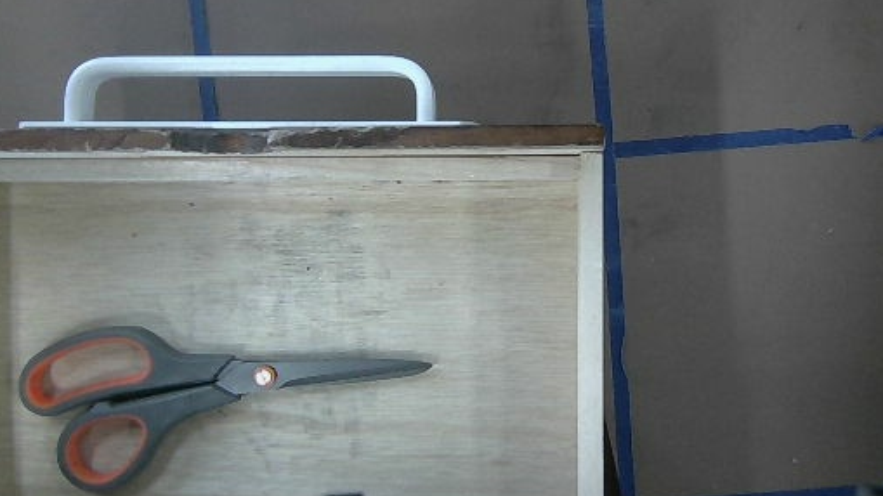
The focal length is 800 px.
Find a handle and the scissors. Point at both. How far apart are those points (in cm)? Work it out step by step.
Handle: pixel (104, 363), depth ≈ 39.1 cm
Scissors: pixel (139, 385), depth ≈ 38.7 cm
Offset in the image plane ≈ 2.2 cm
Depth offset = 39.1 - 38.7 = 0.4 cm
Straight-line distance = √(offset in the image plane² + depth offset²) = √(2.2² + 0.4²) = 2.2 cm
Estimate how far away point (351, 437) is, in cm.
39.9
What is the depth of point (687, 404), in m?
0.526
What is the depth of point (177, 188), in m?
0.396
